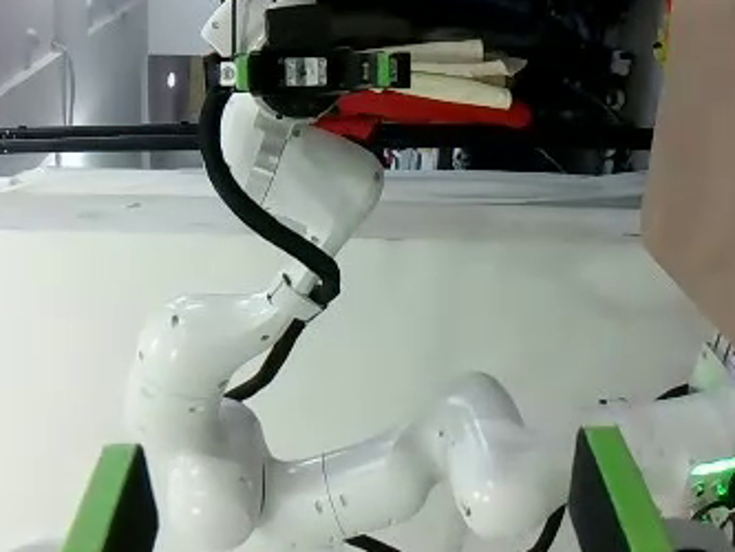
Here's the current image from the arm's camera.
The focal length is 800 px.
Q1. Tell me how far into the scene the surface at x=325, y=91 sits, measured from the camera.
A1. Approximately 0.59 m

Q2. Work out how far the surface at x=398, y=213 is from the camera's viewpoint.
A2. Approximately 2.06 m

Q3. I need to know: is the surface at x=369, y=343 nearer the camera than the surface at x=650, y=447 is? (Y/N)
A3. N

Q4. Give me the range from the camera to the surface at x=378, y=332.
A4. Approximately 2.00 m

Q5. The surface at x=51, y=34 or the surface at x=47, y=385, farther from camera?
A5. The surface at x=51, y=34

